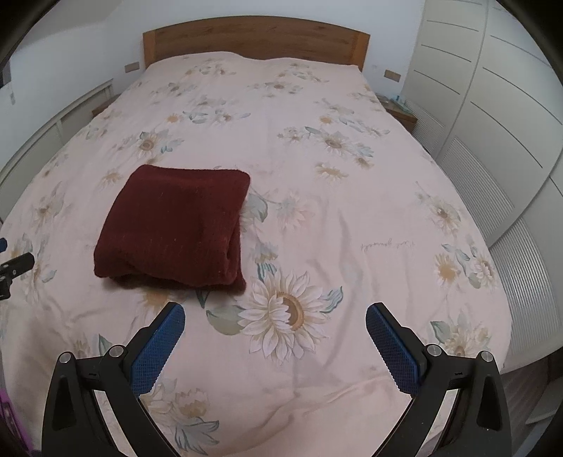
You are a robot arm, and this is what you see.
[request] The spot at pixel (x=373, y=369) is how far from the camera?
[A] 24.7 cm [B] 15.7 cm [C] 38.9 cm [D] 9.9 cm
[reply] A
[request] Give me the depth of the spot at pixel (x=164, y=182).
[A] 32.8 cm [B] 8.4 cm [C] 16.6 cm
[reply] A
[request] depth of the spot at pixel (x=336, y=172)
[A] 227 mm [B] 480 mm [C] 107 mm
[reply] B
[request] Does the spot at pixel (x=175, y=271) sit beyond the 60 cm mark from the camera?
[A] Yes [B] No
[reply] B
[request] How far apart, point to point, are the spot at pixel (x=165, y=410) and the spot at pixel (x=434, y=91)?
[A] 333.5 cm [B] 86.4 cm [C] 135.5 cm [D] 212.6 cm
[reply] D
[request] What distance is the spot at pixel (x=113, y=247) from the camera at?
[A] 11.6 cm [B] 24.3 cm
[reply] B
